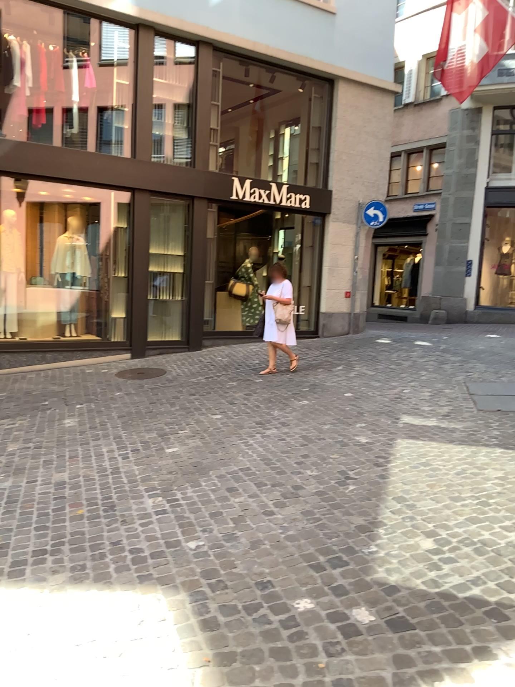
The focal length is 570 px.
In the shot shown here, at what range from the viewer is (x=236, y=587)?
2.67 meters

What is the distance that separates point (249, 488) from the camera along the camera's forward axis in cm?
388

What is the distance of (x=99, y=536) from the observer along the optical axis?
3230 millimetres

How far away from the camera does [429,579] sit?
2.64m

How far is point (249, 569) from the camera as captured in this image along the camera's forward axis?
9.27 feet

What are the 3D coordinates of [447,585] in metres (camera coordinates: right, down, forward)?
(0.86, 1.11, 2.59)

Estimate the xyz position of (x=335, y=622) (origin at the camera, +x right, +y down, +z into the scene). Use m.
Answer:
(0.32, 1.17, 2.37)

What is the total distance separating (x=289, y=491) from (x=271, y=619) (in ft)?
4.59

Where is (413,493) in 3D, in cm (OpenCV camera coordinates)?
(98, 97, 361)

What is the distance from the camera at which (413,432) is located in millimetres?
4938

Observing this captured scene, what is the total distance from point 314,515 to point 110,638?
56.3 inches

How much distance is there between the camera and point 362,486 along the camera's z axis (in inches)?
150

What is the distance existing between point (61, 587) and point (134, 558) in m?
0.39

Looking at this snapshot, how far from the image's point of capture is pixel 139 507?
3.62 meters

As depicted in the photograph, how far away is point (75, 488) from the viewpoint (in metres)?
3.99
